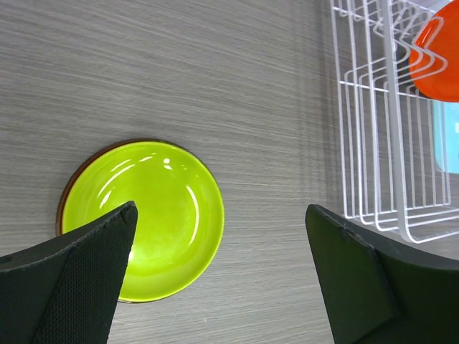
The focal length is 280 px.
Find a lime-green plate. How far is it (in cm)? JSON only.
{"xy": [174, 191], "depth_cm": 29.3}
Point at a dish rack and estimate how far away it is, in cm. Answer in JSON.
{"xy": [397, 189], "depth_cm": 29.9}
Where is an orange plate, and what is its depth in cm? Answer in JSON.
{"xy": [440, 86], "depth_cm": 40.6}
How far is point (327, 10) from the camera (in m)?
0.426
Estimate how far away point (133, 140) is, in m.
0.269
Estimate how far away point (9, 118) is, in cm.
24.2
